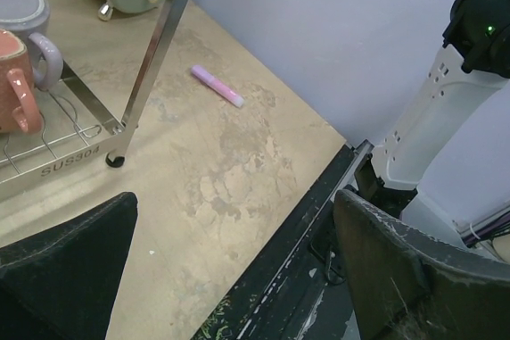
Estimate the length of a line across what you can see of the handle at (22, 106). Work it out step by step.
Physical span ≈ 6.1 cm
Opposite edges: (9, 71), (33, 132)
Span in pixels = √((33 - 9)² + (132 - 71)²) = 66 px
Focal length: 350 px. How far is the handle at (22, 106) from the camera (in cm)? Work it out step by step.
Distance from the camera = focal length × physical span / span in pixels = 350 × 6.1 / 66 = 32.3 cm
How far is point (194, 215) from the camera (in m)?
0.467
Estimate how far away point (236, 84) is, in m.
0.724
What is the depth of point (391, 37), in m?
0.706
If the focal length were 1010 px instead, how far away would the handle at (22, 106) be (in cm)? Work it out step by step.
Distance from the camera = focal length × physical span / span in pixels = 1010 × 6.1 / 66 = 93.3 cm
